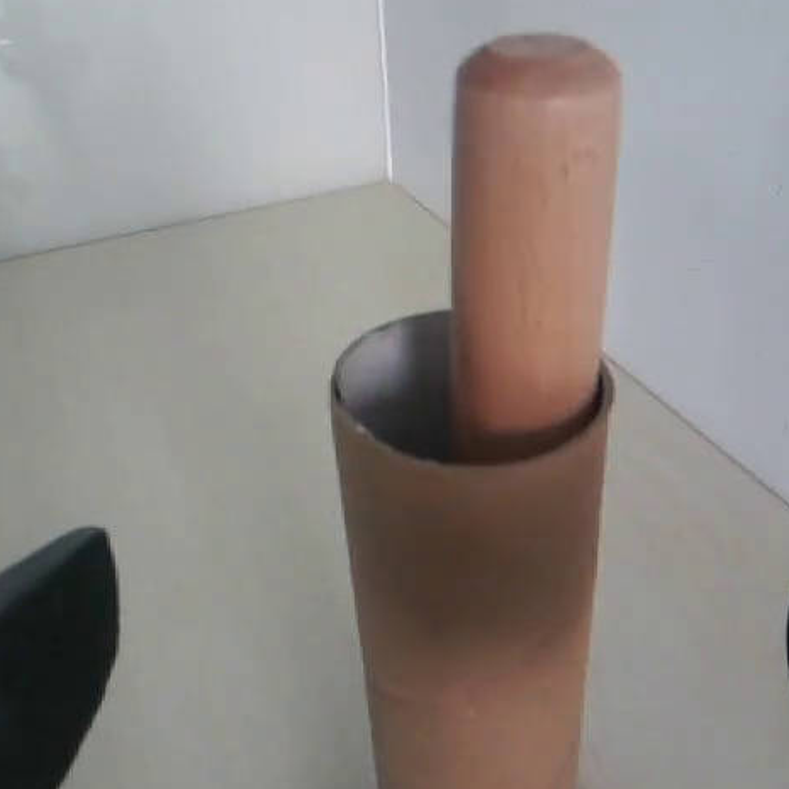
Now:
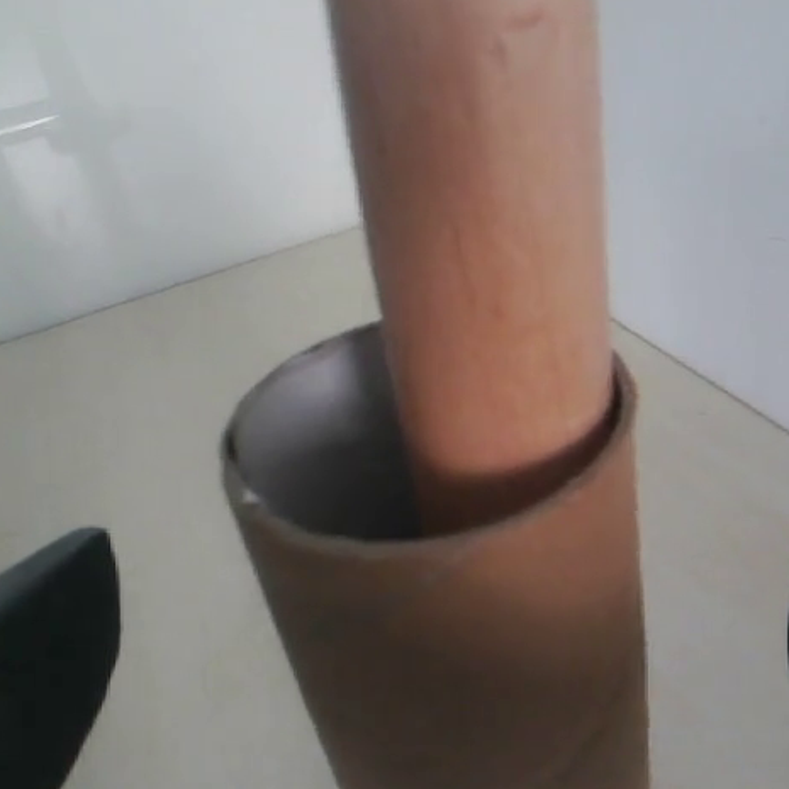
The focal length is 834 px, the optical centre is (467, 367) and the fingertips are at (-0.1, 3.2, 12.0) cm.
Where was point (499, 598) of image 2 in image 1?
[521, 511]
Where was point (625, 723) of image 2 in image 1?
[580, 620]
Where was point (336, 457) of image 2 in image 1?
[395, 408]
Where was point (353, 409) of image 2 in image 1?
[407, 375]
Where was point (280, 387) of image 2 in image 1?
[362, 352]
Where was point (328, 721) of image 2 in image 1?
[381, 591]
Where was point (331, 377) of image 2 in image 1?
[394, 350]
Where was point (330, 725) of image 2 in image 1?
[382, 593]
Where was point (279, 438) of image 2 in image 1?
[361, 388]
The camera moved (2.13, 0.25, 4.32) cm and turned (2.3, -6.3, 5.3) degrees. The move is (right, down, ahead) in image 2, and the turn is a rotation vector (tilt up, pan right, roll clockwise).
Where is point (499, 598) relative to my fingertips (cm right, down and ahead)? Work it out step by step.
Match in image 1: (521, 511)
Lens distortion: small
With the camera's turn undone = (521, 511) rotated by (-2.3, 6.3, -5.3) degrees = (630, 538)
Parallax in x = 630 − 499 = 131 px
Pixels from centre = 630 − 467 = 163 px
Depth = (focal length × move right − pixels from centre × move ahead) ÷ parallax = (834 × 2.13 − 163 × 4.32) ÷ 131 = (1776.42 − 704.16) ÷ 131 = 1072.26 ÷ 131 = 8.2 cm
Right of the camera = (x − centre x) × depth ÷ focal length = (499 − 467) × 8.2 ÷ 834 = 0.3 cm
Down from the camera = (y − centre y) × depth ÷ focal length = (598 − 367) × 8.2 ÷ 834 = 2.3 cm
Offset = (right, down, depth) − fingertips = (0.3, 2.3, 8.2) − (-0.1, 3.2, 12.0) = (0.4, -0.9, -3.8) cm
Between the fingers? no
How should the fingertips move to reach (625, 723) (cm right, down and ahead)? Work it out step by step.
Match in image 1: (580, 620)
Lens distortion: small
With the camera's turn undone = (580, 620) rotated by (-2.3, 6.3, -5.3) degrees = (703, 647)
Parallax in x = 703 − 625 = 78 px
Pixels from centre = 703 − 467 = 236 px
Depth = (focal length × move right − pixels from centre × move ahead) ÷ parallax = (834 × 2.13 − 236 × 4.32) ÷ 78 = (1776.42 − 1019.52) ÷ 78 = 756.9 ÷ 78 = 9.7 cm
Right of the camera = (x − centre x) × depth ÷ focal length = (625 − 467) × 9.7 ÷ 834 = 1.8 cm
Down from the camera = (y − centre y) × depth ÷ focal length = (723 − 367) × 9.7 ÷ 834 = 4.1 cm
Offset = (right, down, depth) − fingertips = (1.8, 4.1, 9.7) − (-0.1, 3.2, 12.0) = (1.9, 0.9, -2.3) cm
Between the fingers? yes
